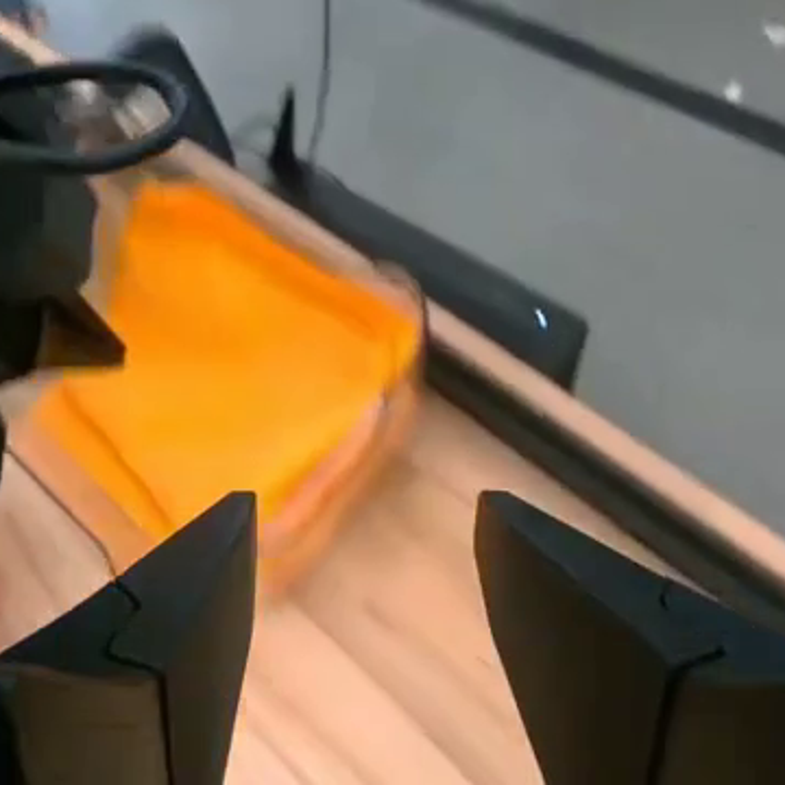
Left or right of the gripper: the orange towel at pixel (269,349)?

left

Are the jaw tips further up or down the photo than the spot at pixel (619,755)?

up

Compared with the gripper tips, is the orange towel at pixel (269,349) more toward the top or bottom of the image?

top

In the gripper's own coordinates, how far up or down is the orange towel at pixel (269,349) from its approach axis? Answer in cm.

down 6.0 centimetres

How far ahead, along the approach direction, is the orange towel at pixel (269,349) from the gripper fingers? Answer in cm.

roughly 28.4 centimetres

